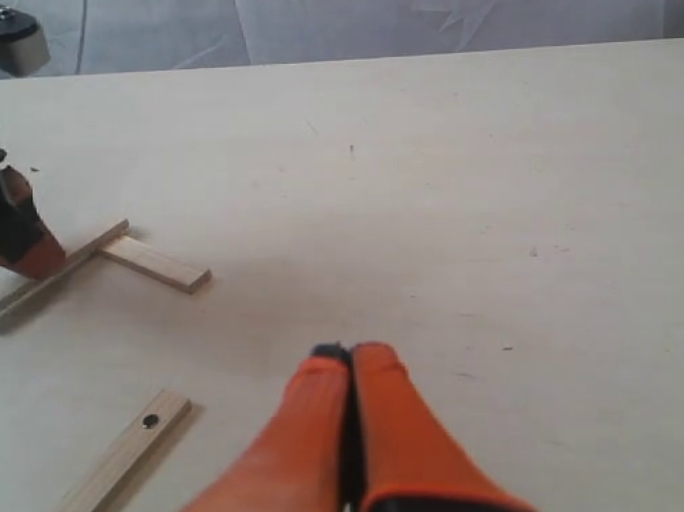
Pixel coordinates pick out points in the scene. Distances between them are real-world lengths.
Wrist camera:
Prompt: How much distance lies between point (157, 463) and point (438, 106), point to point? Roughly is fine.
Response: ~15 inches

Prompt: Which is at less depth: point (420, 488) or point (665, 471)?
Response: Point (420, 488) is in front.

Prompt: what is distance of point (438, 106) to the camera
Roughly is fine.
Response: Roughly 22 inches from the viewpoint.

